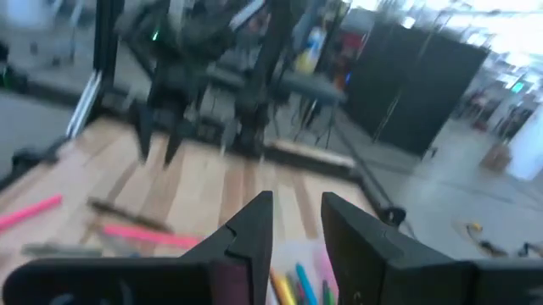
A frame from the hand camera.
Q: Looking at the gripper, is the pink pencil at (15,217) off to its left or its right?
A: left
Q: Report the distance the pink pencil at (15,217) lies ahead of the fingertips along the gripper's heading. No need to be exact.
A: 22 cm
